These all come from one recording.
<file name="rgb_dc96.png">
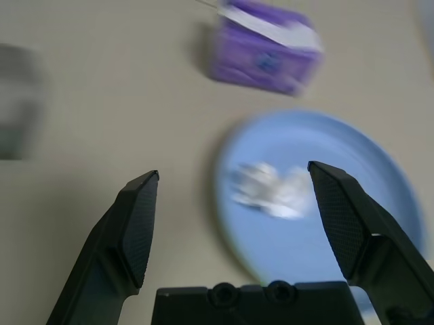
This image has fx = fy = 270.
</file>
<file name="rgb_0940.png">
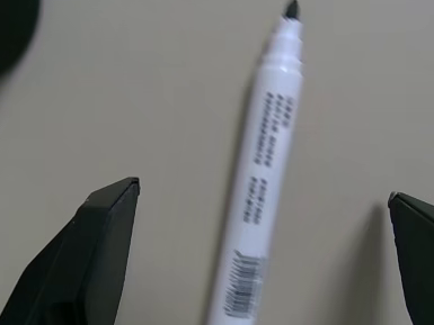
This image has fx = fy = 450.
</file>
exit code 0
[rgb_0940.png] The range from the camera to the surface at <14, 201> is 6.0 inches.
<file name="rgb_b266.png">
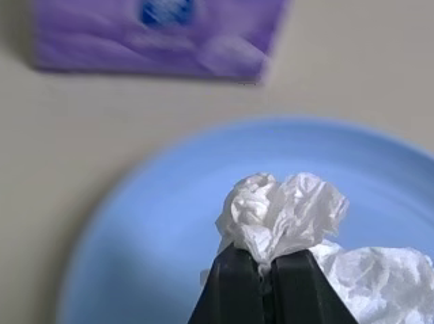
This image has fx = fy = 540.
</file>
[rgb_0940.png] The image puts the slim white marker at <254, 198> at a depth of 5.3 inches.
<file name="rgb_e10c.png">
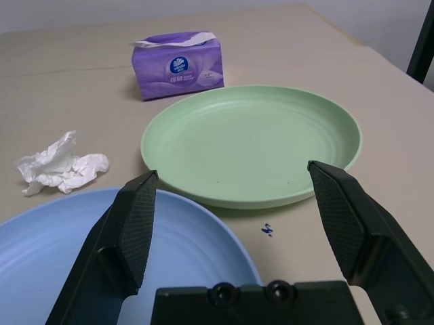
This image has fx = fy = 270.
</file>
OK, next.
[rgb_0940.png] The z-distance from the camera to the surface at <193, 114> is 5.5 inches.
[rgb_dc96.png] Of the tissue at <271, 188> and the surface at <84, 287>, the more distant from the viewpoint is the tissue at <271, 188>.
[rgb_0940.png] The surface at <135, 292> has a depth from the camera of 5.8 inches.
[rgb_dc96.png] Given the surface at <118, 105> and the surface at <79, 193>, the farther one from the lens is the surface at <118, 105>.
